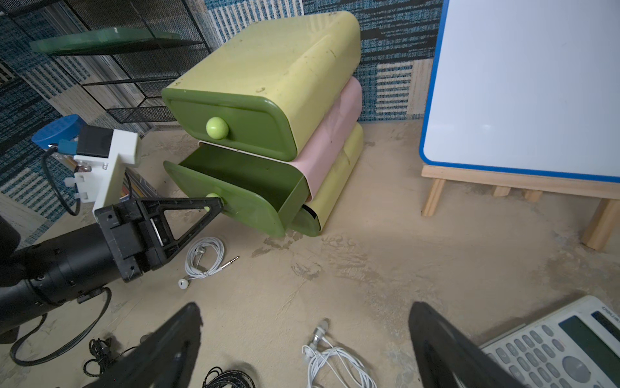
Question: For alignment with the top drawer at pixel column 234, row 114, how should the TCP move across and up or down in its own frame?
Answer: 7.9 cm left, 5.3 cm up.

Question: left or right to line up w/ the calculator at pixel column 563, row 349?
Answer: Right.

Question: Tell me the along-axis distance from the gripper's tips to the top drawer at pixel column 234, row 114.
Answer: 18.0 cm.

Question: Along the gripper's pointing direction, how far is the fingertip plane from the calculator at pixel column 563, row 349?
Answer: 6.6 cm.

